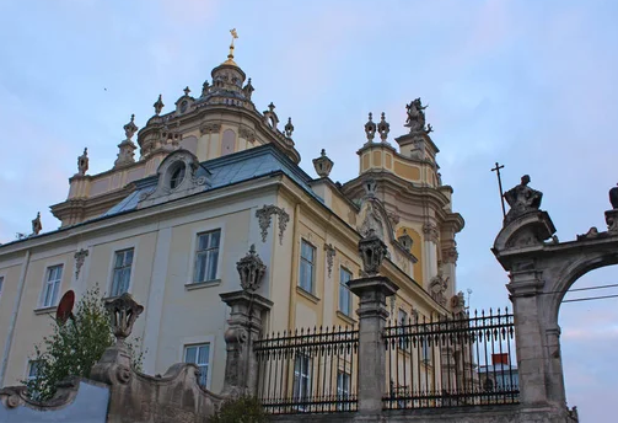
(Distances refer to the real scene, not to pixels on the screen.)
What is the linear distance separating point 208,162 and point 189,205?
417 centimetres

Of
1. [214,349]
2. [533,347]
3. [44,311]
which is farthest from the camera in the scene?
[44,311]

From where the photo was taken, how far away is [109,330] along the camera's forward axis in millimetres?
17786

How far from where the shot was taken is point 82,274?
23087mm

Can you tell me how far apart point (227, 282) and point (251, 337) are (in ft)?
9.42

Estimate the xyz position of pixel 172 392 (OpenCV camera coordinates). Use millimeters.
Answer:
(-2848, 3784, 13991)

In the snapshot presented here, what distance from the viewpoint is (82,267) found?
23246 millimetres

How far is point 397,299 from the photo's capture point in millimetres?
27380

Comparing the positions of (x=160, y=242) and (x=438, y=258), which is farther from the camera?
(x=438, y=258)

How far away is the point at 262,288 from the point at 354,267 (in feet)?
20.0

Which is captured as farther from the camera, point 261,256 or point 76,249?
point 76,249

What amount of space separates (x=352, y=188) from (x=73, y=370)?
23.4m

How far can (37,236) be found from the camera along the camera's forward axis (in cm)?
2511

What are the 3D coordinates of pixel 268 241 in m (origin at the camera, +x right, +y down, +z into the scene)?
(-1.15, 0.85, 19.12)

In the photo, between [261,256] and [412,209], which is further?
[412,209]

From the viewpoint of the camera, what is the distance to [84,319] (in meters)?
17.4

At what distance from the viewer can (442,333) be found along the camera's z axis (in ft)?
45.8

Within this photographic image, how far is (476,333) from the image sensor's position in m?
13.5

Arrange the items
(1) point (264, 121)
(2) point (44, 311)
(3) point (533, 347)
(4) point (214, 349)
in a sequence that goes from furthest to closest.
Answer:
(1) point (264, 121)
(2) point (44, 311)
(4) point (214, 349)
(3) point (533, 347)

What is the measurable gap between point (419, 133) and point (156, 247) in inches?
958

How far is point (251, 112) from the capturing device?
122ft

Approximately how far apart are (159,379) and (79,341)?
13.8 ft

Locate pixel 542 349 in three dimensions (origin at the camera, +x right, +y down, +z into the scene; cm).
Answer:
(425, 252, 1243)
